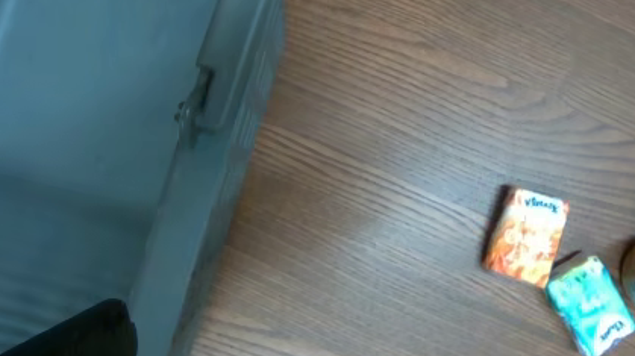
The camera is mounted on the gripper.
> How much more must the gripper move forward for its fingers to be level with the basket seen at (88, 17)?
332 millimeters
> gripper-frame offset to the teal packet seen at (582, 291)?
right by 173 millimeters, down by 212 millimeters, forward by 250 millimeters
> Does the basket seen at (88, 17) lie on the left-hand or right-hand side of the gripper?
left
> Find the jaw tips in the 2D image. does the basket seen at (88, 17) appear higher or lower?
higher
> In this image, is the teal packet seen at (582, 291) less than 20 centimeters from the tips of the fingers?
no
